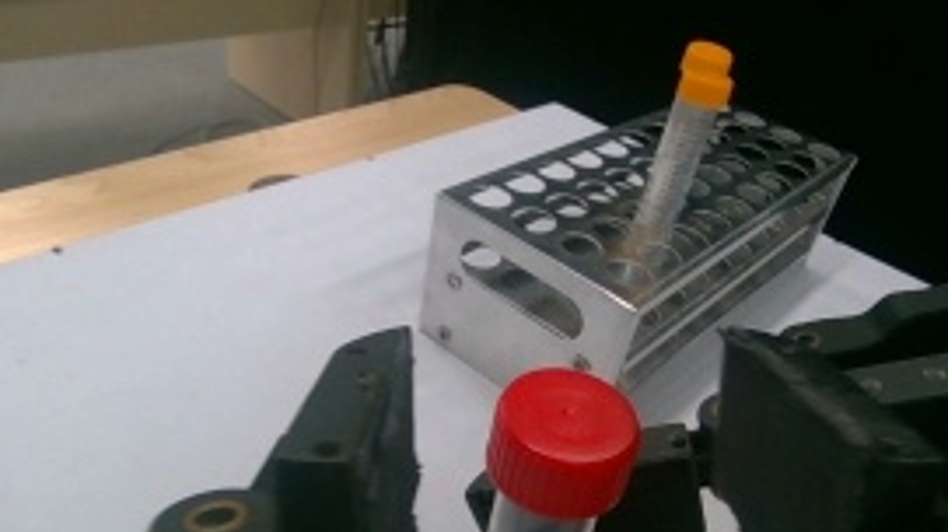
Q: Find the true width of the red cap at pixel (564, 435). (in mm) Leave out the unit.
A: 19
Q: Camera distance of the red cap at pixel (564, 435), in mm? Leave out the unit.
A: 105
